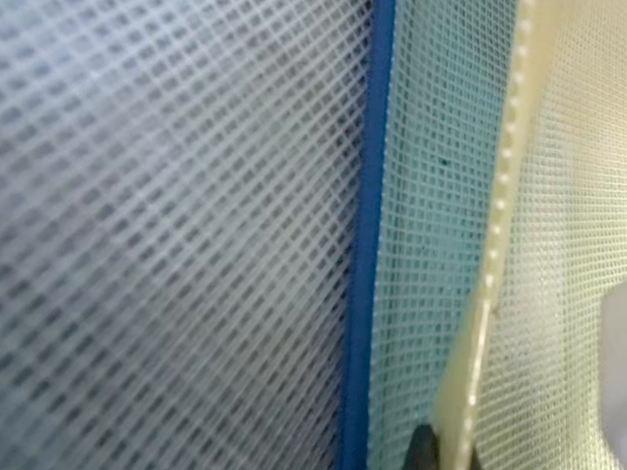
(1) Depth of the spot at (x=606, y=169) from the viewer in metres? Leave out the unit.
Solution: 0.171
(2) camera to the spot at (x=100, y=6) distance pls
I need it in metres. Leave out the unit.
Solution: 0.081
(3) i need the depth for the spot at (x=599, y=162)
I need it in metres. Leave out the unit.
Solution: 0.168
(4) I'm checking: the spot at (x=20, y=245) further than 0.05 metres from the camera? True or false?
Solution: True.
